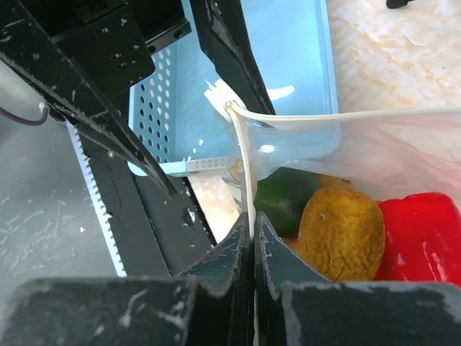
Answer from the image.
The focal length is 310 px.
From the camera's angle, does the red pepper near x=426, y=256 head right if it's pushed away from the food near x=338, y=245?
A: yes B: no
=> A: yes
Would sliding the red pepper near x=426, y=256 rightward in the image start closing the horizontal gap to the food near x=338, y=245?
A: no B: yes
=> A: no
